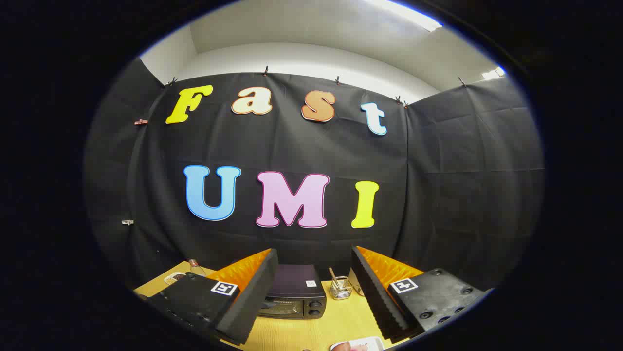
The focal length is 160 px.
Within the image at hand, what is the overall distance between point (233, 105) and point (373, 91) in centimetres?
95.8

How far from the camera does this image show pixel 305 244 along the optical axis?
0.788 meters

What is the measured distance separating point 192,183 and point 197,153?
0.598ft

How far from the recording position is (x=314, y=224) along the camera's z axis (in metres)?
0.803

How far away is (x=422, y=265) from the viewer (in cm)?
73.3

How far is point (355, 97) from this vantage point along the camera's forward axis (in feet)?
2.951

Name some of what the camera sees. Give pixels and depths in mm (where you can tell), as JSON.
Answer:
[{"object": "white plate", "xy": [369, 342]}, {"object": "dark toaster oven", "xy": [297, 292], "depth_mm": 349}, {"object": "small glass bottle", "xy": [195, 267]}, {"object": "little dish", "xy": [173, 278]}, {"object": "wire mesh cup", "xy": [340, 288]}, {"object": "wooden table", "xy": [302, 333]}]

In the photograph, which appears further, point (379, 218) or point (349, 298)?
point (379, 218)

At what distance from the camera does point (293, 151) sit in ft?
2.592

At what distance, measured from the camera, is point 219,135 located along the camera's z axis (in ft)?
2.319

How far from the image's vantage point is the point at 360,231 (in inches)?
34.07

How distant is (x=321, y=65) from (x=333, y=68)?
97 millimetres

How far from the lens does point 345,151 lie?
0.862 meters

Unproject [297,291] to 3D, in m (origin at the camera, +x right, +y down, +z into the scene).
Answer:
(-0.055, 0.363, 0.357)

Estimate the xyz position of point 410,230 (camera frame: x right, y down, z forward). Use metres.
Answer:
(0.633, 0.373, 0.896)

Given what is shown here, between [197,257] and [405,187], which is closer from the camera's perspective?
[197,257]

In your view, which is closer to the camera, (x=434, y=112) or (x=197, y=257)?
(x=197, y=257)

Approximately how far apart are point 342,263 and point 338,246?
145 millimetres
